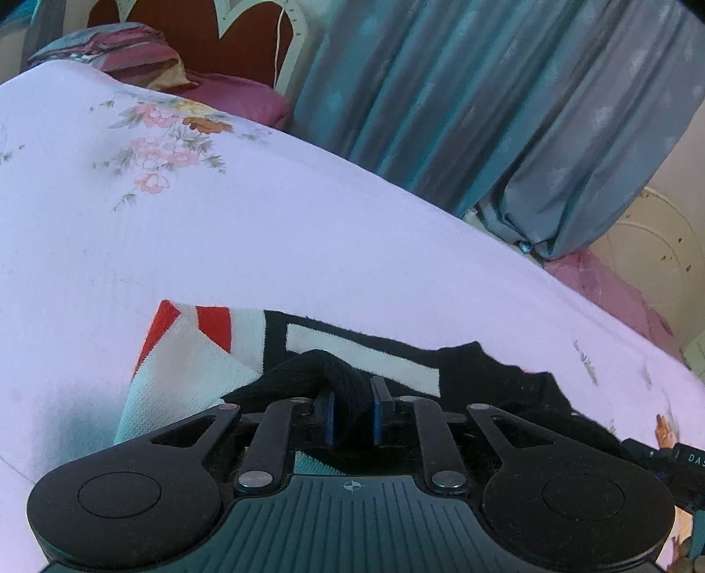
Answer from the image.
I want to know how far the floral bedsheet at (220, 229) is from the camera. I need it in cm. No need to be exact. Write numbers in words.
Twenty-three centimetres

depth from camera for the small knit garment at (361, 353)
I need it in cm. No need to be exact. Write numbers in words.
Twenty-one centimetres

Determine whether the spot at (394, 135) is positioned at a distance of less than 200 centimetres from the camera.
Yes

